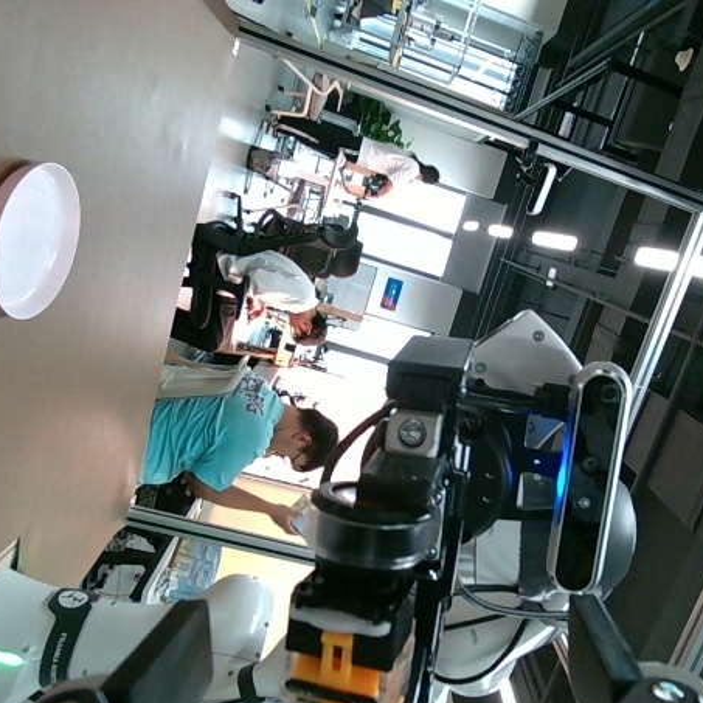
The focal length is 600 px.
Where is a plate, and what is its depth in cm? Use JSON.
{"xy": [28, 239], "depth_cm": 66.0}
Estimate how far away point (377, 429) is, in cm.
24.0
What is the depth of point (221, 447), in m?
1.909
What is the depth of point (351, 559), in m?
0.209
